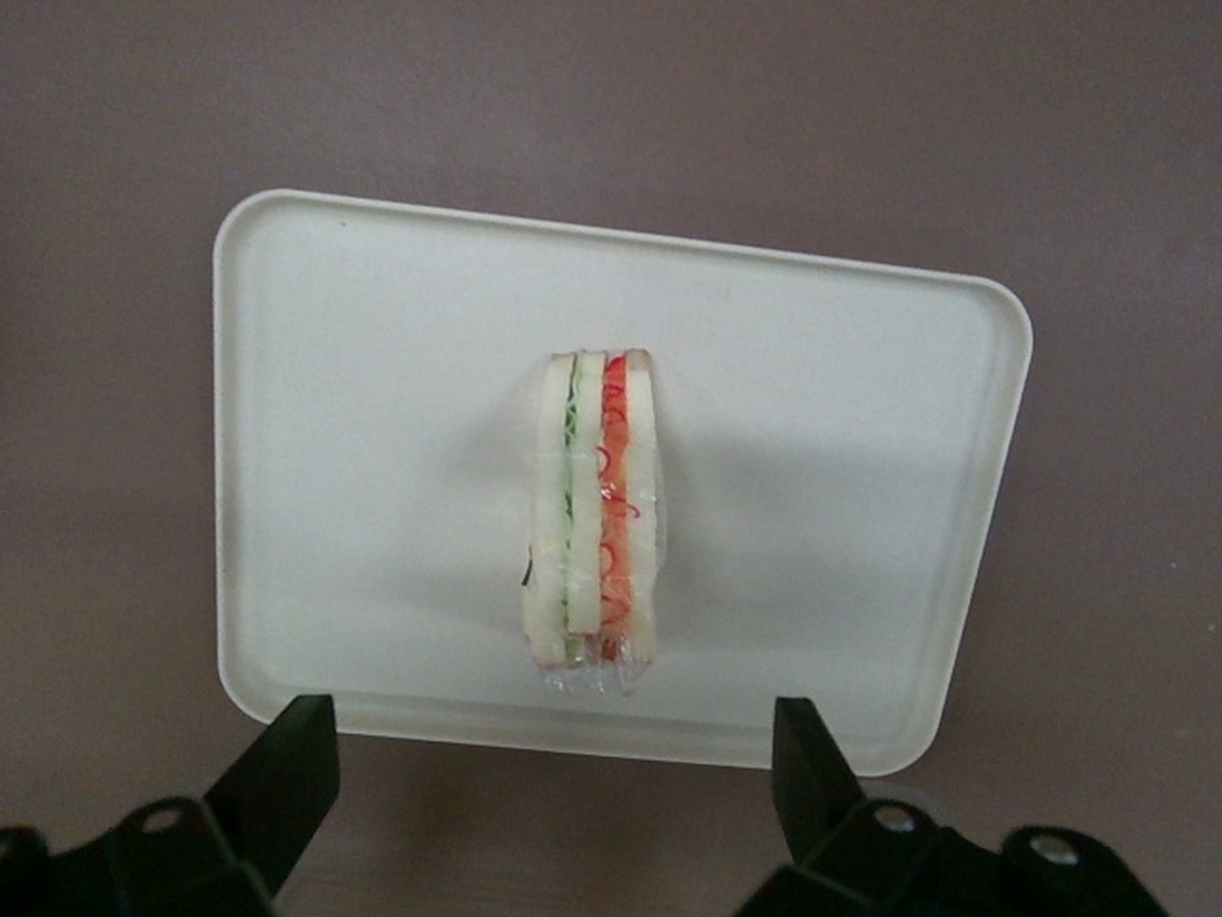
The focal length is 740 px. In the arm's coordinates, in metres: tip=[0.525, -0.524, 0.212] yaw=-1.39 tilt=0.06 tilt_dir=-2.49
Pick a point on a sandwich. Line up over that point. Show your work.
Sandwich: at (596, 518)
Spot straight below the gripper: (574, 523)
Offset right in the picture ≈ 0.009 m
Offset up in the picture ≈ 0.001 m
Picture right, in the arm's axes = (cos(yaw), sin(yaw)) = (cos(-1.39), sin(-1.39)) = (0.180, -0.984)
Picture up, in the arm's axes = (-sin(yaw), cos(yaw)) = (0.984, 0.180)
Move = offset right * picture right + offset up * picture up = 0.009 * (0.180, -0.984) + 0.001 * (0.984, 0.180) = (0.003, -0.009) m
New position = tip + move = (0.525, -0.524) + (0.003, -0.009) = (0.528, -0.533) m
Distance to move = sqrt(0.003^2 + (-0.009)^2) = 0.009 m
Lined up to begin with (within 0.02 m)? 0.009 < 0.02, so yes
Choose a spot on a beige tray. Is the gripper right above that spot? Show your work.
Beige tray: at (361, 383)
Spot straight below the gripper: (574, 523)
Offset right in the picture ≈ -0.101 m
Offset up in the picture ≈ 0.051 m
Picture right, in the arm's axes = (cos(yaw), sin(yaw)) = (cos(-1.39), sin(-1.39)) = (0.180, -0.984)
Picture up, in the arm's axes = (-sin(yaw), cos(yaw)) = (0.984, 0.180)
Move = offset right * picture right + offset up * picture up = -0.101 * (0.180, -0.984) + 0.051 * (0.984, 0.180) = (0.032, 0.109) m
New position = tip + move = (0.525, -0.524) + (0.032, 0.109) = (0.557, -0.415) m
Distance to move = sqrt(0.032^2 + 0.109^2) = 0.114 m
Lined up (within 0.02 m)? 0.114 >= 0.02, so no
